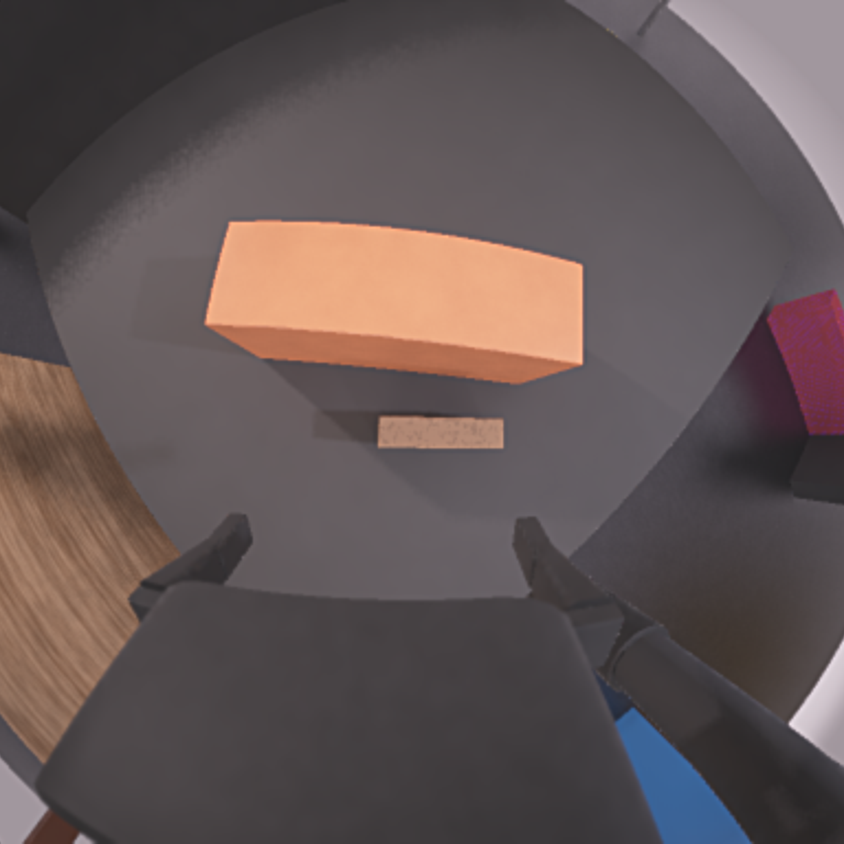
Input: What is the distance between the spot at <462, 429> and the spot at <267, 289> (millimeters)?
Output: 151 mm
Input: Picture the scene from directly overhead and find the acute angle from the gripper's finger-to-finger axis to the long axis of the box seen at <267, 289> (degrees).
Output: 5 degrees
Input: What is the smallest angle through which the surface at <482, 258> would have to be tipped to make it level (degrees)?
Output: 0 degrees
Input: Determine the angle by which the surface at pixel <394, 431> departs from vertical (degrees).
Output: 90 degrees
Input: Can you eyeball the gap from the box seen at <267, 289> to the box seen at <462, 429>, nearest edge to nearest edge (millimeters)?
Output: 33 mm
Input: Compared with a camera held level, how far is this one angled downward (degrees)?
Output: 83 degrees
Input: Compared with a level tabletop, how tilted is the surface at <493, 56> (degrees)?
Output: 0 degrees
